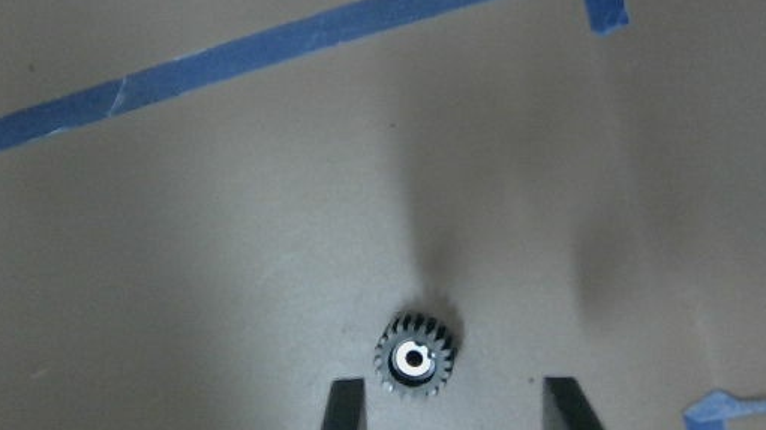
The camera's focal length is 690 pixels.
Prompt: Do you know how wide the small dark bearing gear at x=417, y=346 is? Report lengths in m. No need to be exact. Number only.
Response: 0.02

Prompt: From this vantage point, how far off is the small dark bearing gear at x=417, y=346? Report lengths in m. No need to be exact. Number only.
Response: 0.19

